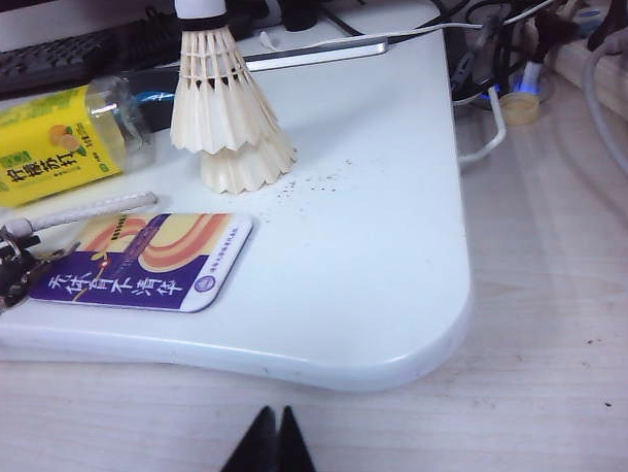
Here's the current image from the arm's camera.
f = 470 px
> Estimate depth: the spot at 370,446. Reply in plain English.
The spot at 370,446 appears at a camera distance of 21.5 cm.
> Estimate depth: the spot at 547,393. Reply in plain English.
The spot at 547,393 appears at a camera distance of 21.7 cm.
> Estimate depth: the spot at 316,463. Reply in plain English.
The spot at 316,463 appears at a camera distance of 21.5 cm.
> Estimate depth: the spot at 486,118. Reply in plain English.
The spot at 486,118 appears at a camera distance of 39.7 cm.
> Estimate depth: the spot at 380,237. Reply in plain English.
The spot at 380,237 appears at a camera distance of 23.3 cm.
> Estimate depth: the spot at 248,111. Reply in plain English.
The spot at 248,111 appears at a camera distance of 27.1 cm.
